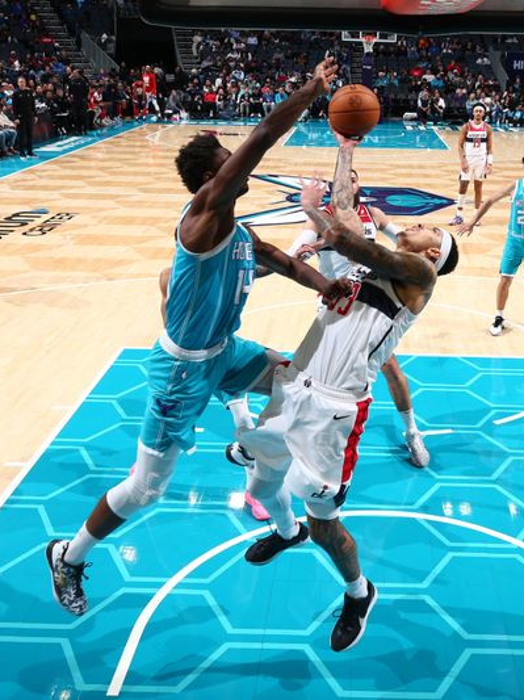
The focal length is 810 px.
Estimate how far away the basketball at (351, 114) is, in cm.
409.0
